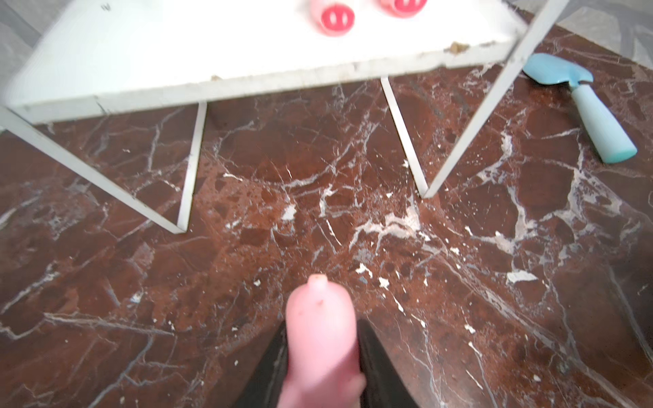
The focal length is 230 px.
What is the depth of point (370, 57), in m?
0.122
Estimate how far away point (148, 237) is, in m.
0.263
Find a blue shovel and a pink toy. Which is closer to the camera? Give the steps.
Blue shovel: pixel (547, 68), depth ≈ 33.5 cm
Pink toy: pixel (325, 378), depth ≈ 7.5 cm
Comparison: 7.5 < 33.5
Answer: pink toy
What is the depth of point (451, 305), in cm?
21.6
